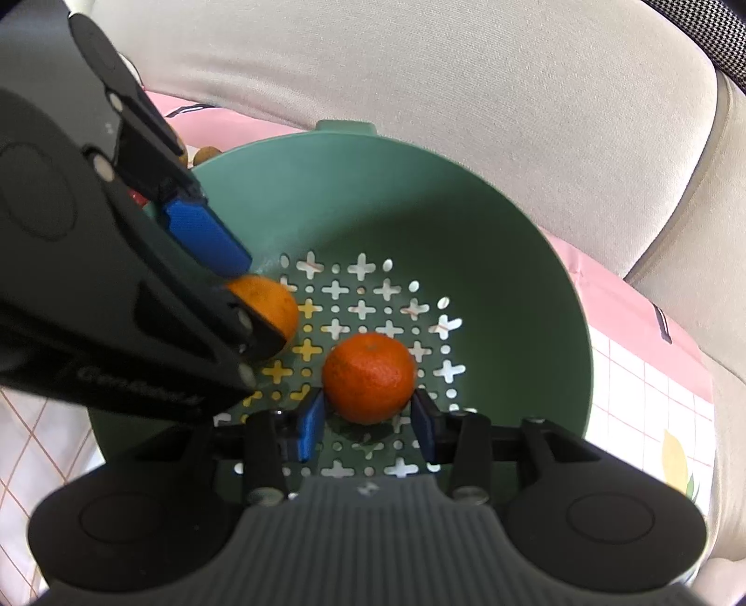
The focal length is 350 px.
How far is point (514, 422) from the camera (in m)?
0.141
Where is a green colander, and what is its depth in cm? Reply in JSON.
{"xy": [382, 236], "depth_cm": 20.4}
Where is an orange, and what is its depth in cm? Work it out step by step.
Location: (369, 371)
Edges: (329, 402), (409, 353)
Apparent span = √((409 − 329)² + (402 − 353)²) = 94 px
Physical span ≈ 3.7 cm
Depth = focal length × physical span ÷ apparent span = 350 × 3.7 ÷ 94 = 13.8 cm
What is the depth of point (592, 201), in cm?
27.8
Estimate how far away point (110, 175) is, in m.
0.060
